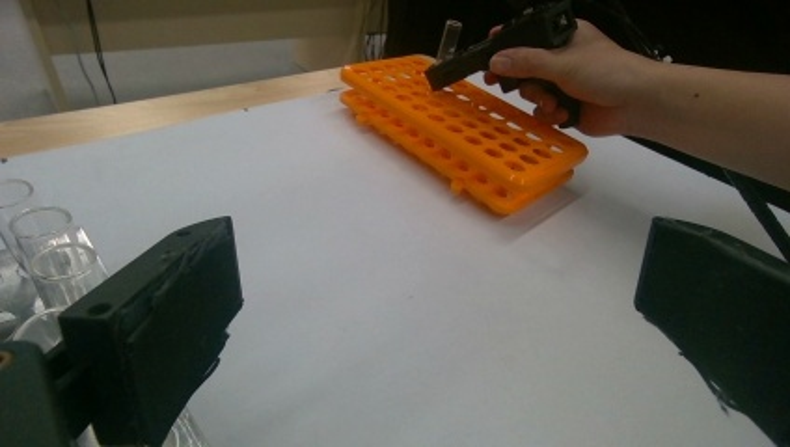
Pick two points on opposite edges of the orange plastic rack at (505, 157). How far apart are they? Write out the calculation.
Actual span ~ 24.8 cm
Opposite edges: (342, 69), (555, 188)
Span in pixels = sqrt((555 - 342)**2 + (188 - 69)**2) = 244 px
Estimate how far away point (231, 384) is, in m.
0.208
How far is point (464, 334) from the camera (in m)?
0.257
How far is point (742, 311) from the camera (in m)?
0.072
